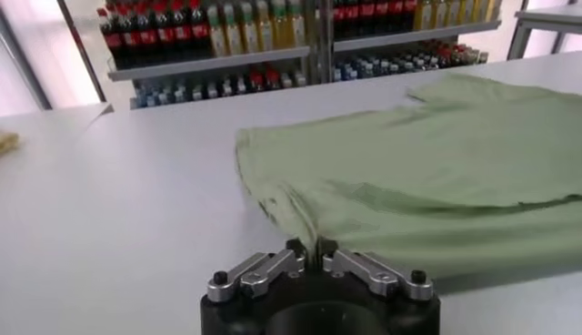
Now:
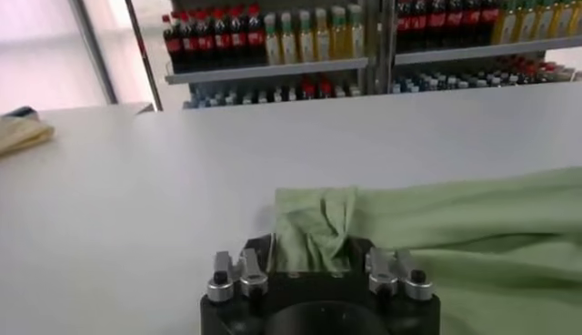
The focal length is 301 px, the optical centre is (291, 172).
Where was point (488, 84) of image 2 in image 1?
[414, 66]
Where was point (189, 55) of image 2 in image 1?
[132, 50]
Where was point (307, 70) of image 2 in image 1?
[254, 60]
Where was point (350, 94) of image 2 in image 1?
[296, 81]
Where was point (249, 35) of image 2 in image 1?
[193, 27]
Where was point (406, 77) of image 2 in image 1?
[344, 62]
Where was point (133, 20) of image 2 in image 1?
[65, 15]
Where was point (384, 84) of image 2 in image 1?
[325, 70]
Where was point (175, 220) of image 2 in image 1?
[172, 201]
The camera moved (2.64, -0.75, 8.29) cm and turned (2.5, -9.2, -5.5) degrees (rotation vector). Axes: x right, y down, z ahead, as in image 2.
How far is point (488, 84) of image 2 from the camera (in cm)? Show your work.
Match in image 1: (414, 66)
Lens distortion: small
Without the rotation = (414, 66) rotated by (-2.5, 9.2, 5.5) degrees = (483, 88)
Shift in x = 483 − 488 = -5 px, too small to triangulate
Estimated depth ≈ 135.0 cm
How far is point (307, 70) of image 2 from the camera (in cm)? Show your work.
Match in image 1: (254, 60)
Lens distortion: small
Without the rotation = (254, 60) rotated by (-2.5, 9.2, 5.5) degrees = (313, 74)
Shift in x = 313 − 307 = 6 px, too small to triangulate
Estimated depth ≈ 130.0 cm
